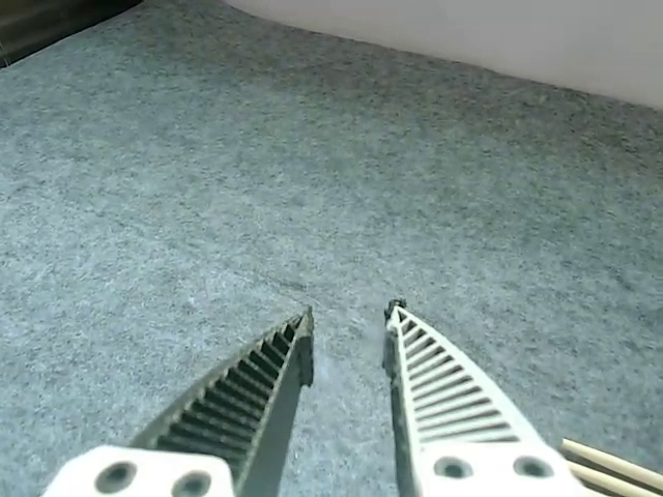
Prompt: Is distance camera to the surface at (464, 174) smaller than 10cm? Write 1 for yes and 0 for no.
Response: 0

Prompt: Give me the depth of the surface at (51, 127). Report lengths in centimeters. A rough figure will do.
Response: 36

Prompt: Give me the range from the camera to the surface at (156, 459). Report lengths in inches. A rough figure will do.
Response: 3

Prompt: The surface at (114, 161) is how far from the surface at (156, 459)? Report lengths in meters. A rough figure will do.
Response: 0.30

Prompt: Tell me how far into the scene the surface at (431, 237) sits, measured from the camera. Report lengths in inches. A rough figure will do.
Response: 11

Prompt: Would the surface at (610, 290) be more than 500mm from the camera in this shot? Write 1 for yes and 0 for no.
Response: 0

